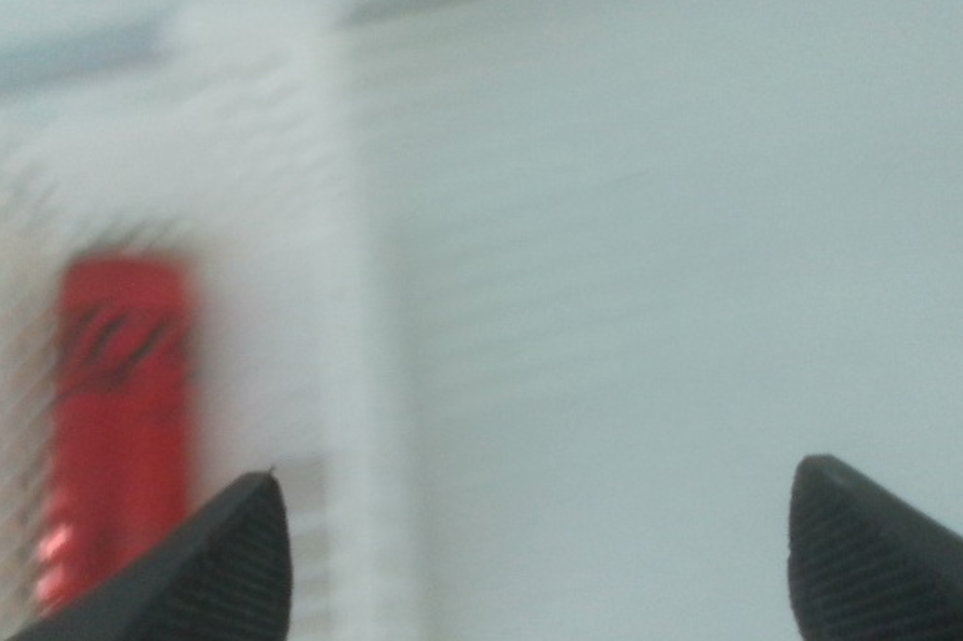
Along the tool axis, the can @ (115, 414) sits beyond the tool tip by 20.5 cm.
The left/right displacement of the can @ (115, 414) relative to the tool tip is 16.8 cm left.
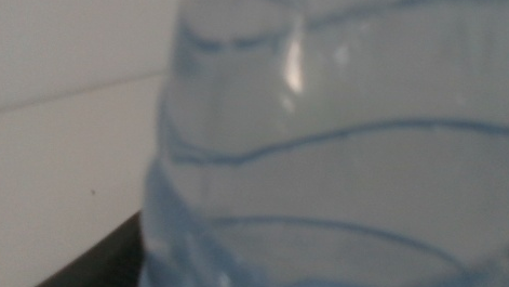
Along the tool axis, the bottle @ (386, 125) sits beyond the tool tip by 15.6 cm.
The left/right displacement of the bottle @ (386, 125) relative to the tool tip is 4.5 cm right.
